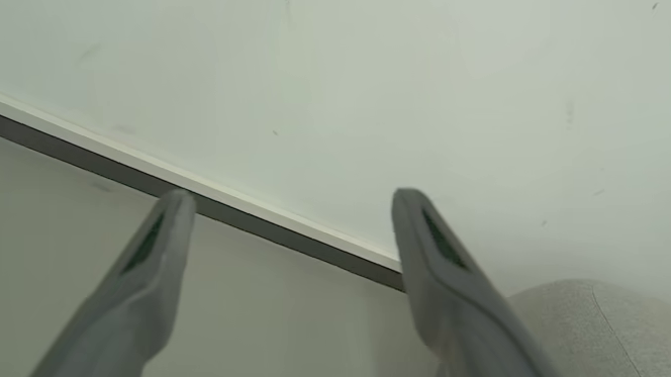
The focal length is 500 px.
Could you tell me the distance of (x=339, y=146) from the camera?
74.5 centimetres

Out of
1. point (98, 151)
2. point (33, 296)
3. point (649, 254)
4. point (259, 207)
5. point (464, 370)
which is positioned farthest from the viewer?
point (649, 254)

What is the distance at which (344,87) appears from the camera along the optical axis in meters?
0.68

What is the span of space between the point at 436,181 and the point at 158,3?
0.49 meters

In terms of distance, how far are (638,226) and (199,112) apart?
766 millimetres

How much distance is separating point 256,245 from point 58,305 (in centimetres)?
33.7

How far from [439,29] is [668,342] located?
440mm

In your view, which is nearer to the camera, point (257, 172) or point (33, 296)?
point (33, 296)

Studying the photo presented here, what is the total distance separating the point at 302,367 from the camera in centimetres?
71.7

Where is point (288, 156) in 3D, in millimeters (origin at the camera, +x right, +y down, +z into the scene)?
(-72, -50, 749)

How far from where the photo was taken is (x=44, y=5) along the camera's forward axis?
0.57m

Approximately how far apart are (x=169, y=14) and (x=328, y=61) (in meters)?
0.22

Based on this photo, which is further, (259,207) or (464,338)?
(259,207)

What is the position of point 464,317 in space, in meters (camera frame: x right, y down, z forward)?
(0.019, 0.019, 0.077)

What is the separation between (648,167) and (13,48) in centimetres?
95.3

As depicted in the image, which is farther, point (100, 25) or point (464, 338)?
point (100, 25)

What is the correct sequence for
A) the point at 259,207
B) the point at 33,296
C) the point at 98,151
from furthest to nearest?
the point at 259,207, the point at 98,151, the point at 33,296

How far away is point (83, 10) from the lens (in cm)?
58.0

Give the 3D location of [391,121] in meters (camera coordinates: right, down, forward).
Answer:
(0.080, -0.098, 0.727)

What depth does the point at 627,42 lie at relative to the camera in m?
0.68

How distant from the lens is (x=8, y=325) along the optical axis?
0.52 meters

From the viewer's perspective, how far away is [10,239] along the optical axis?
587mm

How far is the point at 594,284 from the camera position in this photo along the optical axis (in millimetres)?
638
